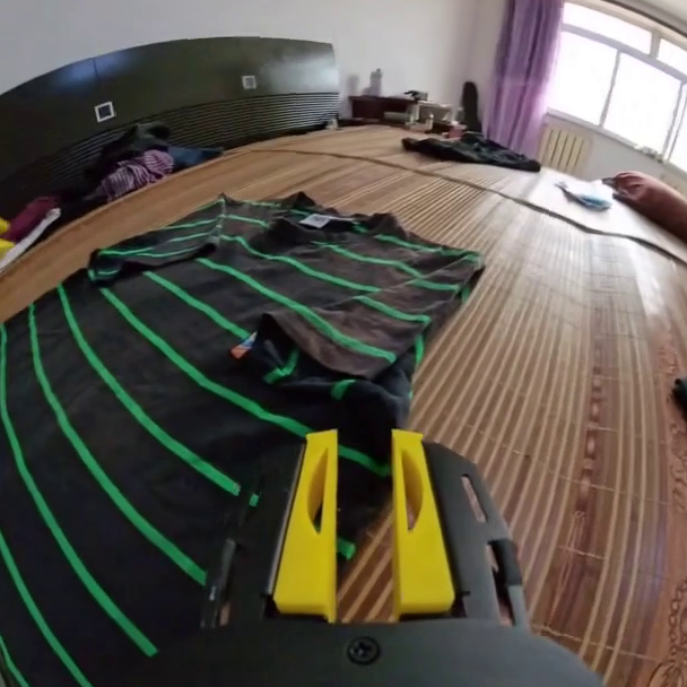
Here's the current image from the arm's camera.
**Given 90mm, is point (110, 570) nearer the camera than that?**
no

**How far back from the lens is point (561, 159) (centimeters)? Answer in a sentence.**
Point (561, 159) sits 363.7cm from the camera.

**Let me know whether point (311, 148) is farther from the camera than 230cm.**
no

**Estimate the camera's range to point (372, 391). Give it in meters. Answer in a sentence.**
The camera sees point (372, 391) at a depth of 0.287m.

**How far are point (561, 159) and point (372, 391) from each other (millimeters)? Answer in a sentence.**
The segment joining point (561, 159) and point (372, 391) has a length of 5362mm.

